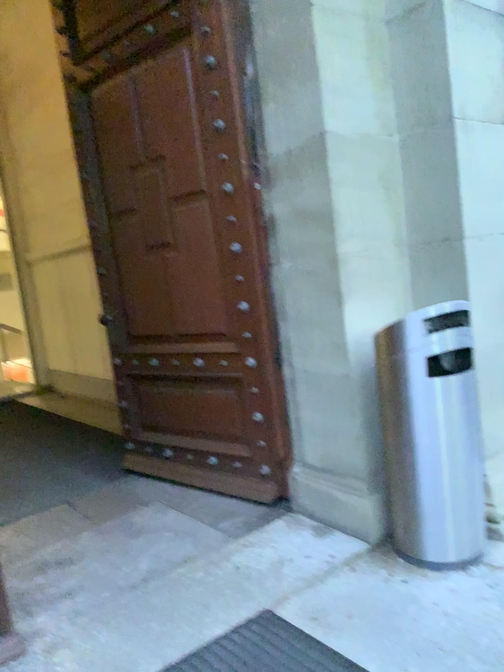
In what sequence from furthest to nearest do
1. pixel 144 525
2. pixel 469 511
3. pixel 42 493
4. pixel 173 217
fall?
pixel 42 493 → pixel 173 217 → pixel 144 525 → pixel 469 511

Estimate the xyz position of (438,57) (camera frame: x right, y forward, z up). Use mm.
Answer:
(806, 2400, 1164)

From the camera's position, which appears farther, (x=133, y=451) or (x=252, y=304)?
(x=133, y=451)

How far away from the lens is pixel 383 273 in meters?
2.55

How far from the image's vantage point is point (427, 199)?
2.54m

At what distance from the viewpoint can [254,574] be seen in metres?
2.28

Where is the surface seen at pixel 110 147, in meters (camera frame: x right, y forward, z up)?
(-0.88, 3.48, 1.13)

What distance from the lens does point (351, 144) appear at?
2408 millimetres

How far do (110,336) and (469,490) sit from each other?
8.27 ft

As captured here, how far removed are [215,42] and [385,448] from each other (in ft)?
7.00

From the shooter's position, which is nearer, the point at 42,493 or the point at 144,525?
the point at 144,525

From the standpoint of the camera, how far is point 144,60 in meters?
3.15

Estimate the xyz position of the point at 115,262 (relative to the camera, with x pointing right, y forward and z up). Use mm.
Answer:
(-887, 3660, 433)

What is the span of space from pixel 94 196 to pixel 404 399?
2.48m

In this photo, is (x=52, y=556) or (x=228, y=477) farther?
(x=228, y=477)

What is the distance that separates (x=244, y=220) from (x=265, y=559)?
5.27 ft

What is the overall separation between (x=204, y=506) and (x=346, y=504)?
0.91 metres

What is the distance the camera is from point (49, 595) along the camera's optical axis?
91.7 inches

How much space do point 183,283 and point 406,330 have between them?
1518mm

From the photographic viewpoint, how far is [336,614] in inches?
78.8

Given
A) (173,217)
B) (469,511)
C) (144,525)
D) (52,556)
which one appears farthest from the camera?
(173,217)

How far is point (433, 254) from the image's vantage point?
8.39 feet

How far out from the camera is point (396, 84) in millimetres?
2551
